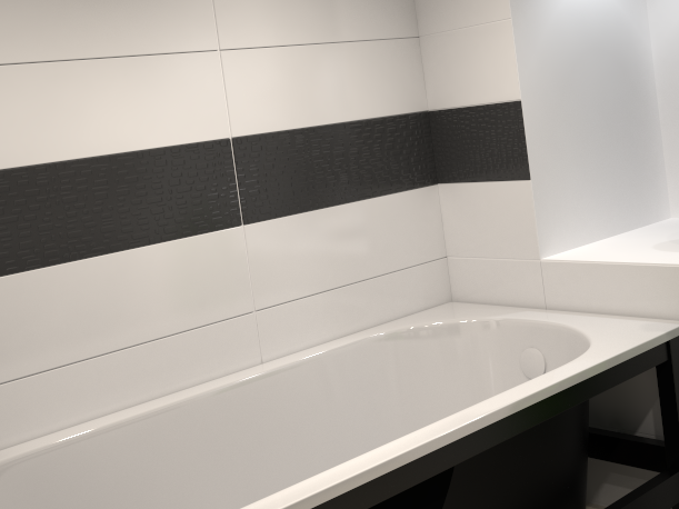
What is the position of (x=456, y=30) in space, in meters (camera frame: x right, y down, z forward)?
(0.42, -0.81, 3.49)

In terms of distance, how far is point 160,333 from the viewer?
299 centimetres

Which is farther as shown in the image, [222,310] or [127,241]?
[222,310]

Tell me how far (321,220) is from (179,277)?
57 cm

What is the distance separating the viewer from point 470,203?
3.61m

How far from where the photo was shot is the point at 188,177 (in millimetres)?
3028

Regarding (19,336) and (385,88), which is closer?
(19,336)

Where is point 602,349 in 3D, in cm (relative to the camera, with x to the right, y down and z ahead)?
(75, 27, 282)

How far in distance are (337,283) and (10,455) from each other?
1216 mm

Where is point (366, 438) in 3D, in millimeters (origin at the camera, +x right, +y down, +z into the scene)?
(91, 607, 3352)

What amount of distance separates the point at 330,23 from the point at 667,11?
4.54 feet

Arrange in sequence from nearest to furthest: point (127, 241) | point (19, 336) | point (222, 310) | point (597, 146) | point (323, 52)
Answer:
point (19, 336) → point (127, 241) → point (222, 310) → point (323, 52) → point (597, 146)

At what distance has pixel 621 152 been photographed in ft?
12.2

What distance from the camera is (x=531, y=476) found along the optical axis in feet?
8.84

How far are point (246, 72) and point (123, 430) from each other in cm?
116

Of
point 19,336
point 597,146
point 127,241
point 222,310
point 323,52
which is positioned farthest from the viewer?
point 597,146

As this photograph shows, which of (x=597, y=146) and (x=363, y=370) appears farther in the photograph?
(x=597, y=146)

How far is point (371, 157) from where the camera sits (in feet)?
11.5

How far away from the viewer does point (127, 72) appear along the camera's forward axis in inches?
114

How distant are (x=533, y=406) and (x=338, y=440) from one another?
35.7 inches

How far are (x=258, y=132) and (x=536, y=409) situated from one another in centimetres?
127

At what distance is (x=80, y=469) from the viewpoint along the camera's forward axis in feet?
8.98

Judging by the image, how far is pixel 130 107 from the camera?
2.90m
